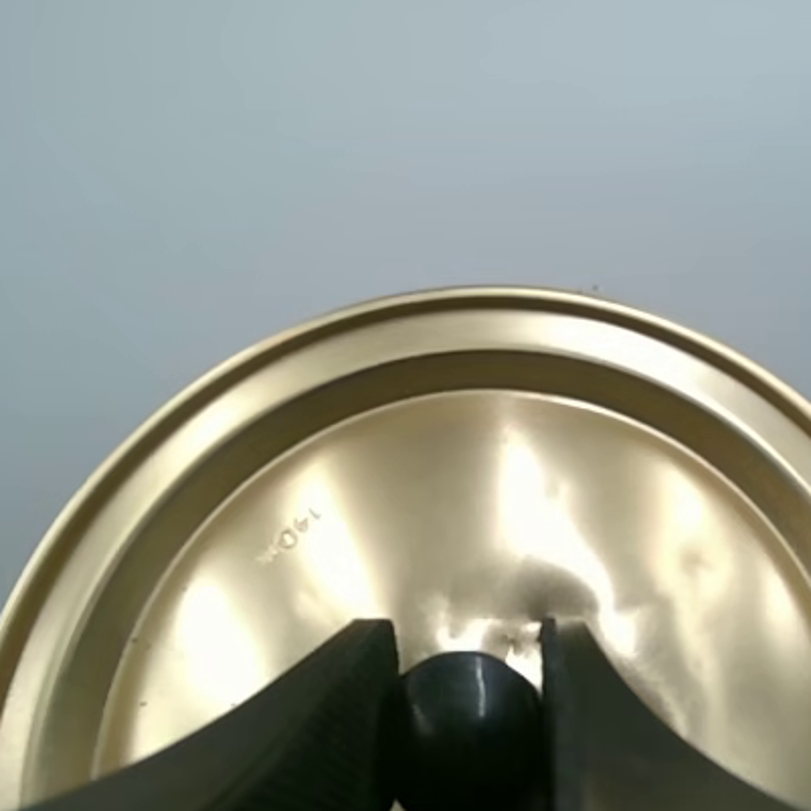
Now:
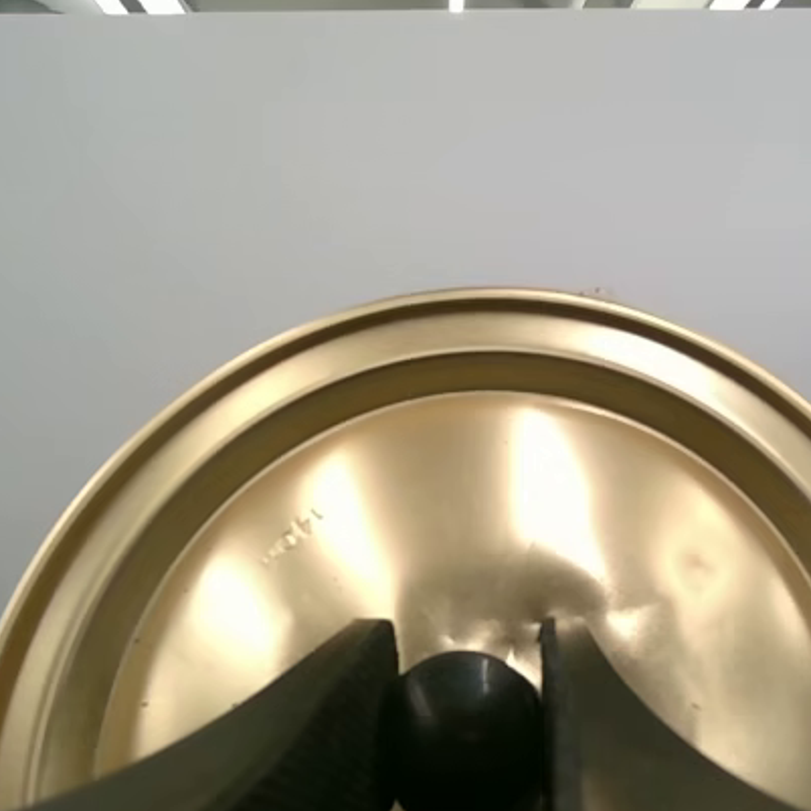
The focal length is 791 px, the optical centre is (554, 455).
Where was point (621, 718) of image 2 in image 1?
on the gripper
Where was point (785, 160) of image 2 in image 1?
out of view
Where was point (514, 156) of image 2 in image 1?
out of view
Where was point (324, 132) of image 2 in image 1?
out of view
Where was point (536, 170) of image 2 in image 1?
out of view
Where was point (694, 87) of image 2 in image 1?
out of view
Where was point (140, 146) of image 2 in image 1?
out of view
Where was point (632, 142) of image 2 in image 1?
out of view
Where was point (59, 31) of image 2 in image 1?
out of view
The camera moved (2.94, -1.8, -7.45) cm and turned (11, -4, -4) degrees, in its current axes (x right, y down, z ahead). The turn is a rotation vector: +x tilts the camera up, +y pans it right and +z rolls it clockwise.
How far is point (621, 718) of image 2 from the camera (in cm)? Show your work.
Match in image 1: it moves with the camera, so can't triangulate
Depth by eye: about 8.5 cm
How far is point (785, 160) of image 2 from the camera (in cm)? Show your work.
Match in image 1: out of view, so can't triangulate
Depth by eye: about 53.4 cm
